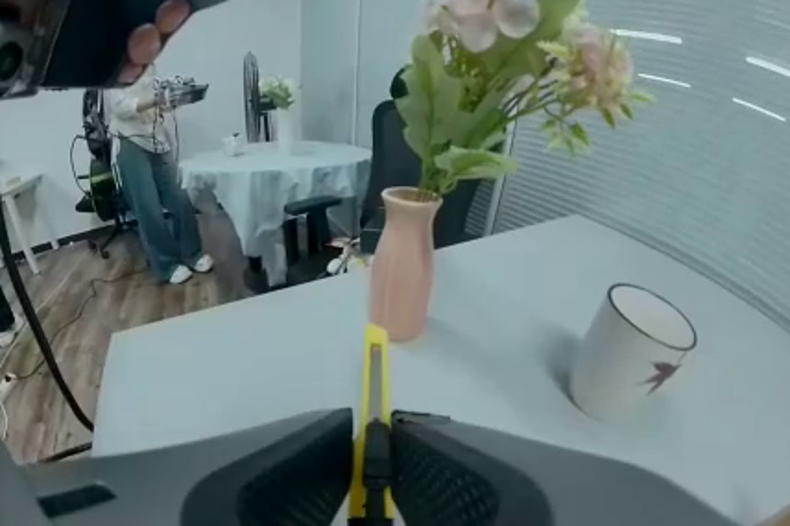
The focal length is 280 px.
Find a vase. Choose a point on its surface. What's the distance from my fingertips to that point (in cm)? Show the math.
Where the fingertips would meet: pixel (352, 404), depth: about 10.7 cm
Vase: pixel (403, 261), depth: about 22.1 cm
Forward = object depth - fingertip depth = 22.1 - 10.7 = 11.4 cm
Right of the fingertips: about 3.4 cm
Down from the fingertips: about -6.3 cm
Distance = sqrt(forward^2 + right^2 + down^2) = sqrt(11.4^2 + 3.4^2 + (-6.3)^2) = 13.5 cm
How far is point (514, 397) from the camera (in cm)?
20.6
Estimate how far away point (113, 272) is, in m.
1.656
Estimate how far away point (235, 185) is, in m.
0.986
